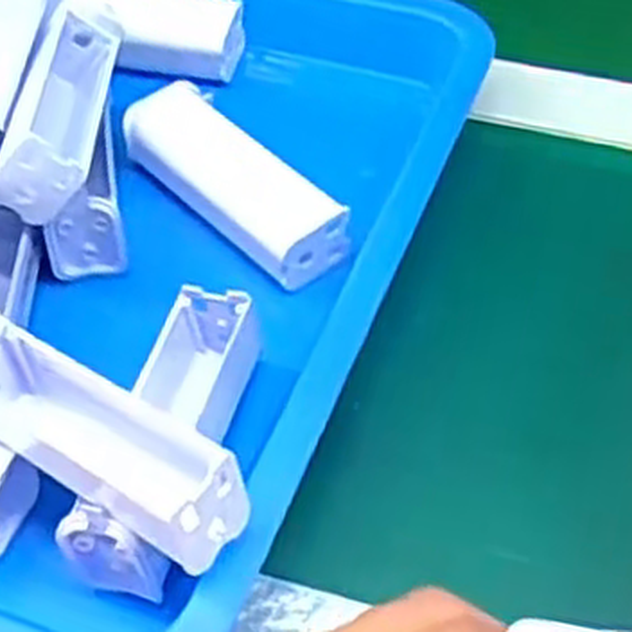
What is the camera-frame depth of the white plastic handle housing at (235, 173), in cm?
45.5
